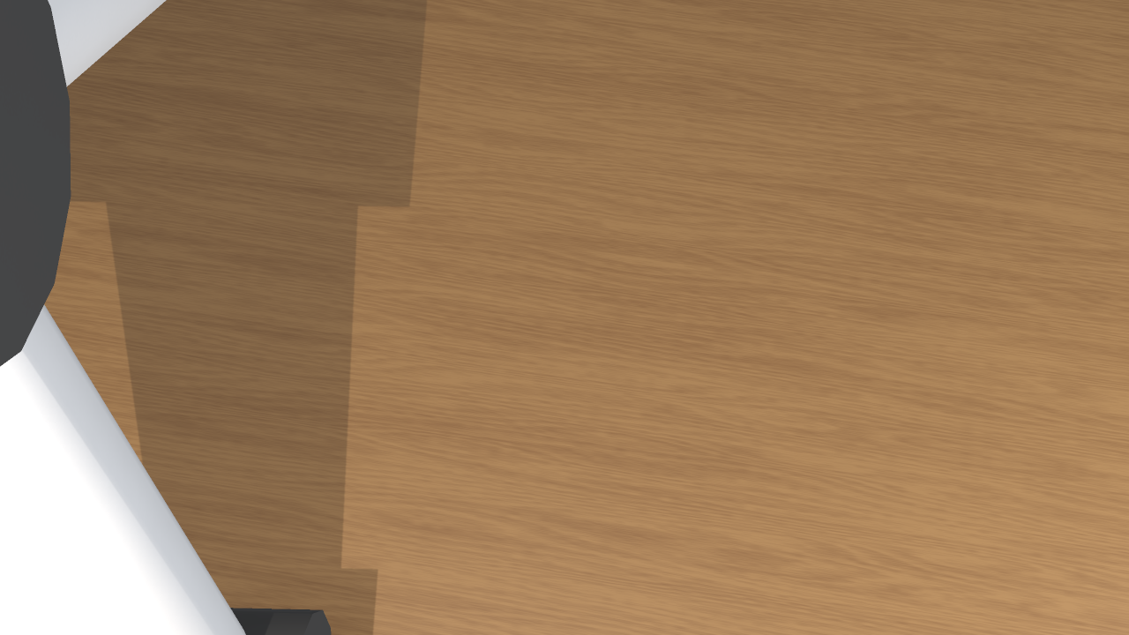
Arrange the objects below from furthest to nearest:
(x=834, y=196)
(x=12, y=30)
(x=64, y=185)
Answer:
1. (x=834, y=196)
2. (x=64, y=185)
3. (x=12, y=30)

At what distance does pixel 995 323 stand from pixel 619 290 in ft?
0.76

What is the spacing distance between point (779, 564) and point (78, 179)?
50.8cm

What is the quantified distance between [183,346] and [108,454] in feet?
1.43

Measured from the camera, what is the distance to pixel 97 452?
1.149ft

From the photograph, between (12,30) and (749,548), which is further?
(749,548)

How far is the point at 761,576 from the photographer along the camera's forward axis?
2.372ft

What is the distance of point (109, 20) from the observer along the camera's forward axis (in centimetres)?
35.2

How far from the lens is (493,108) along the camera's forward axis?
33.15 inches

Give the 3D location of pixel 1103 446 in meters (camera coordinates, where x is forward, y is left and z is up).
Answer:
(0.749, -0.319, -0.077)

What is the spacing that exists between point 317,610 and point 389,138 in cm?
36.3

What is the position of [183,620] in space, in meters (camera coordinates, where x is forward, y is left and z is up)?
(0.433, 0.130, -0.104)

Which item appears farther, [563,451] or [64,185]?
[563,451]

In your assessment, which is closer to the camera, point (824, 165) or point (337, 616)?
point (337, 616)

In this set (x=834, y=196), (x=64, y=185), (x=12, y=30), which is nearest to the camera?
(x=12, y=30)

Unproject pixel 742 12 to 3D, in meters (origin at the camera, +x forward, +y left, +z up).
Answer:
(0.868, -0.122, 0.209)

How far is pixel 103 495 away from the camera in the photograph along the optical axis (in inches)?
14.08

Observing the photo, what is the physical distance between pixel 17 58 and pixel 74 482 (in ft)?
0.41

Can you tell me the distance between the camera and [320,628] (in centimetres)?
57.4

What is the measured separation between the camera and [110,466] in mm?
361

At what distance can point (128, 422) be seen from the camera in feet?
2.50

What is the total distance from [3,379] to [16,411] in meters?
0.01

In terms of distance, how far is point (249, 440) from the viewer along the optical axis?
0.76 m
